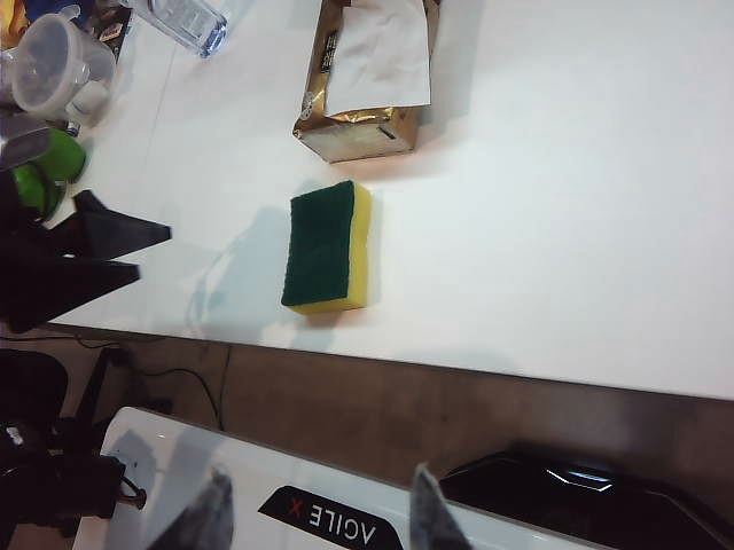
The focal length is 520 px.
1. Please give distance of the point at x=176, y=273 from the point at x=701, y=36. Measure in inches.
Roughly 21.2 in in a straight line.
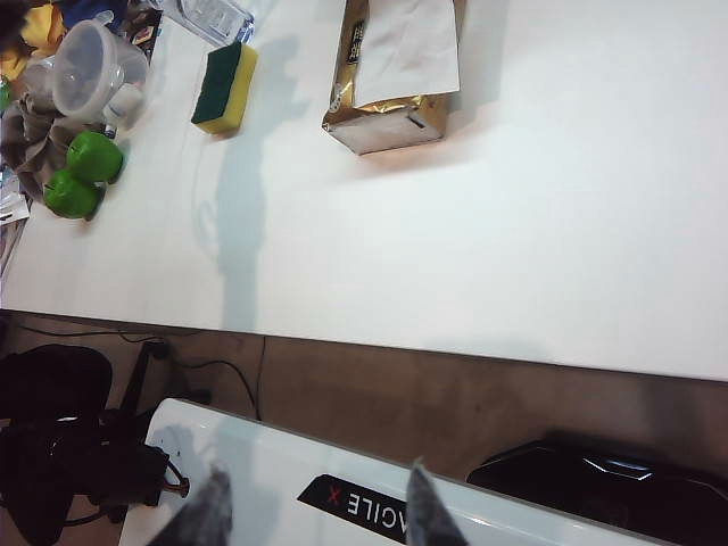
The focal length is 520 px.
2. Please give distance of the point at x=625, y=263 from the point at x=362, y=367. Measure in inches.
Roughly 47.8 in in a straight line.
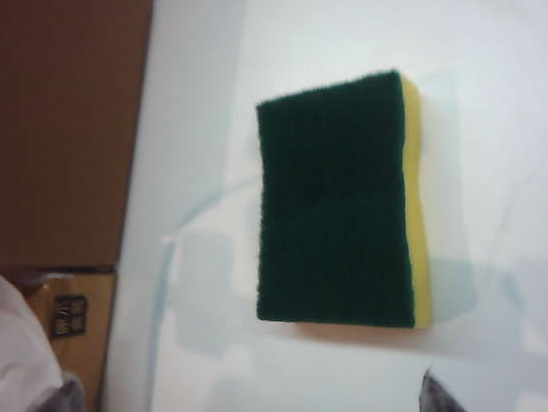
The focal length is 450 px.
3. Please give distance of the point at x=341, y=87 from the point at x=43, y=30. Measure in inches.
Roughly 6.6 in in a straight line.
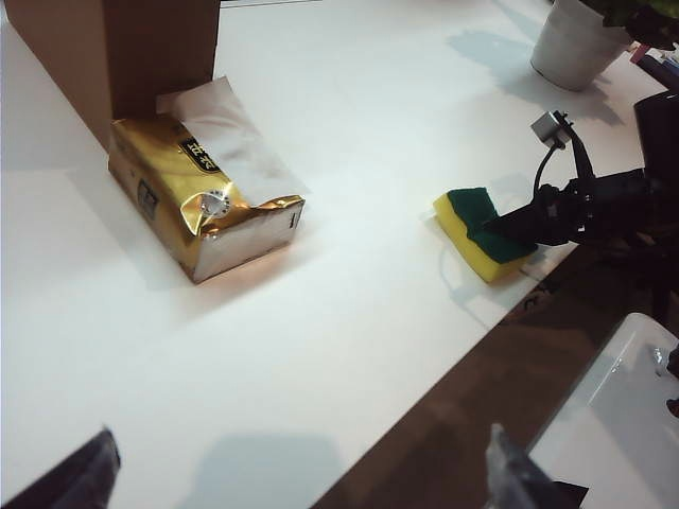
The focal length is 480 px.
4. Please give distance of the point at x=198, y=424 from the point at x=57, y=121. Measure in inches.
Roughly 12.2 in in a straight line.
